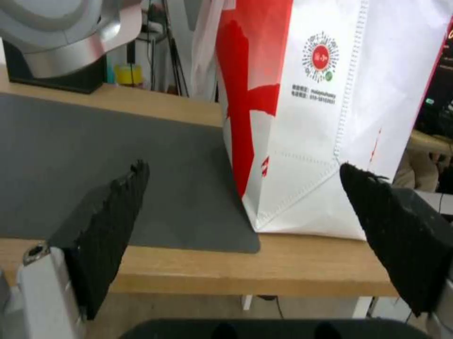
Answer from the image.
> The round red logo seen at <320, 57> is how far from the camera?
The camera is 26.3 centimeters from the round red logo seen at <320, 57>.
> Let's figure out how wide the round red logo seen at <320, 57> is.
Looks like 2.1 centimeters.
